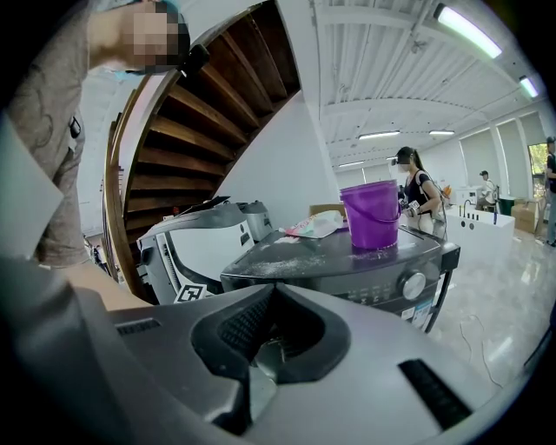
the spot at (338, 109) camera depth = 180.4 centimetres
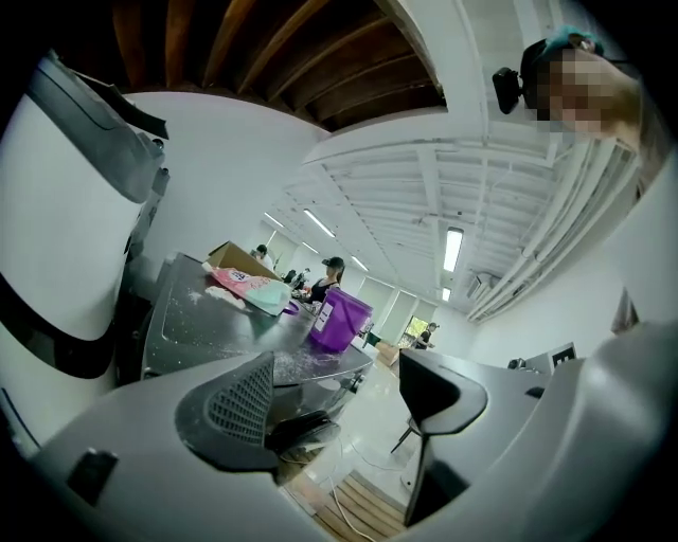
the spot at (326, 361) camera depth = 35.5 centimetres
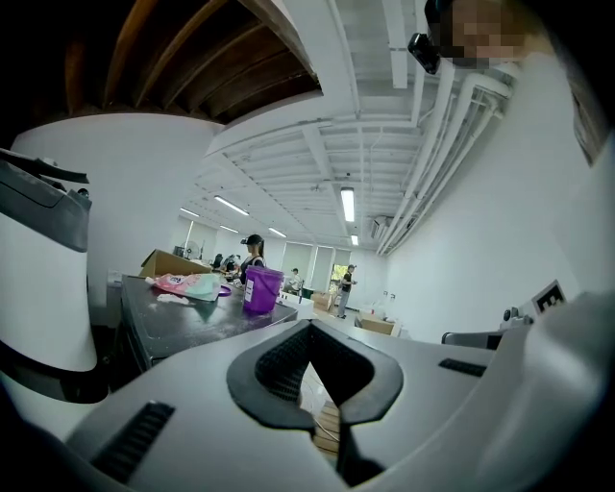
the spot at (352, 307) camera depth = 444.1 centimetres
